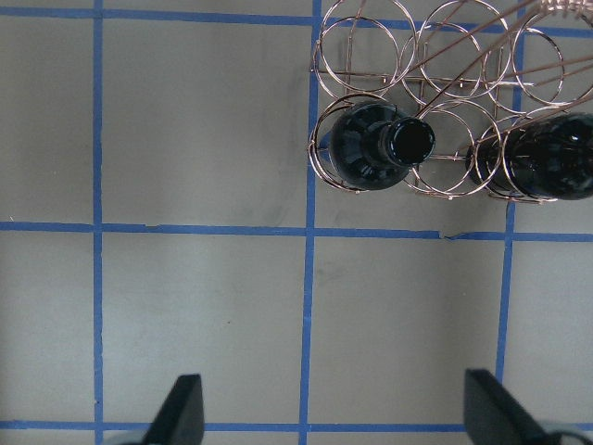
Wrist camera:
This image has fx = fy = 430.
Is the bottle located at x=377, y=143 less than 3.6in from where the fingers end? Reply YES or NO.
NO

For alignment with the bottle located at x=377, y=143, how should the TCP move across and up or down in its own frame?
1.5in right; 3.9in up

